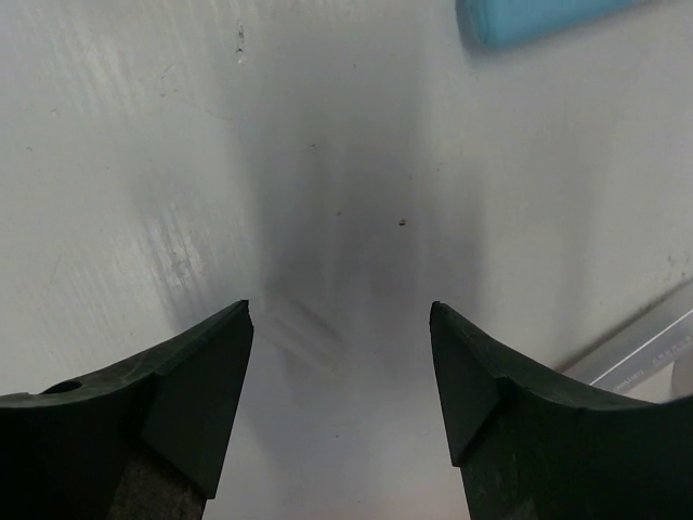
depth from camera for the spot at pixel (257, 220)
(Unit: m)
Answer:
Approximately 0.148 m.
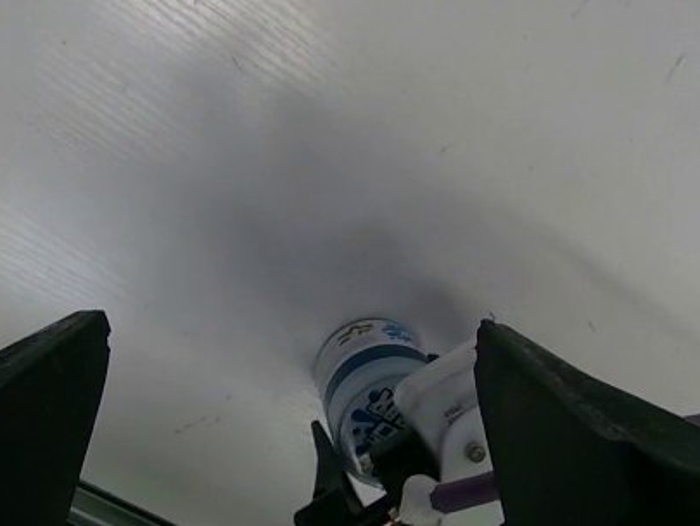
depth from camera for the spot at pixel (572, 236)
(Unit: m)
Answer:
Approximately 0.392 m.
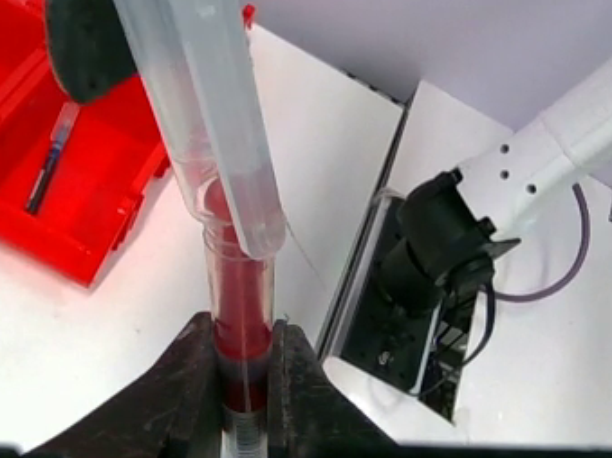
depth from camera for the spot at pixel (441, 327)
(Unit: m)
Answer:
Approximately 0.660 m.
